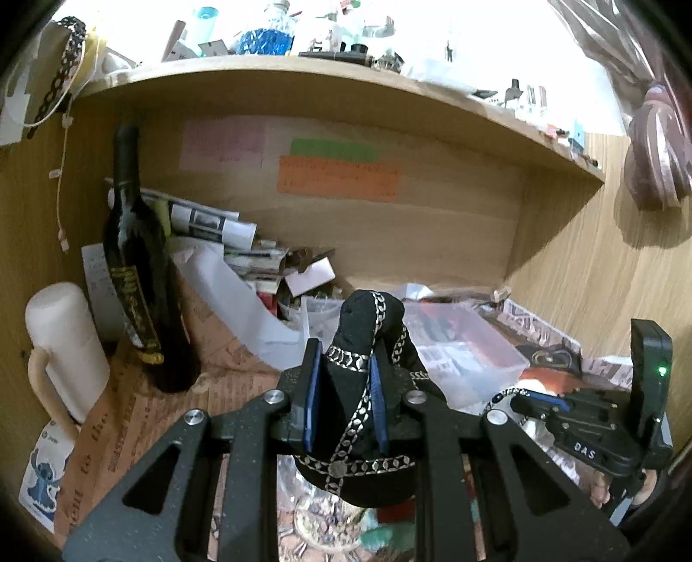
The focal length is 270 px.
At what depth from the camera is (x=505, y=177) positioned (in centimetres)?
46.7

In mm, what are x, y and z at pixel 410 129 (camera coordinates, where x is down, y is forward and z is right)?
(-240, 367, 102)

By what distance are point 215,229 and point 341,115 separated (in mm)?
240

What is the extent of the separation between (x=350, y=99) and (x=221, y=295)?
27.6 centimetres

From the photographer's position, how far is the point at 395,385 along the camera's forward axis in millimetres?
86

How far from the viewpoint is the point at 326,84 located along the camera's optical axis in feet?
0.67

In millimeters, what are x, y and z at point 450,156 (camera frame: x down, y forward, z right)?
(-232, 434, 196)

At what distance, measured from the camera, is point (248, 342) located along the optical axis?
0.32m

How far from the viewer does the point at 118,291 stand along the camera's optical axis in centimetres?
18.6

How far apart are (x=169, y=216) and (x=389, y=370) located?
308mm

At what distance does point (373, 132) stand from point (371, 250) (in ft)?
0.70

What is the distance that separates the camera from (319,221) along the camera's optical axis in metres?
0.45

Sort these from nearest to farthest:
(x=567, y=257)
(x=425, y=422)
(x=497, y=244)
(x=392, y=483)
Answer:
(x=425, y=422)
(x=392, y=483)
(x=567, y=257)
(x=497, y=244)

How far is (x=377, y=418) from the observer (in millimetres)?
77

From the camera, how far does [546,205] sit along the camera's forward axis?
1.398 ft

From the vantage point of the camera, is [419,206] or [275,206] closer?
[275,206]

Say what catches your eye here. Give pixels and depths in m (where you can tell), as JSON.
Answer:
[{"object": "clear plastic box", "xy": [472, 346]}, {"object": "dark wine bottle", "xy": [134, 277], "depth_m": 0.189}, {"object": "white mug", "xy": [65, 350]}]

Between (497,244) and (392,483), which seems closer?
(392,483)
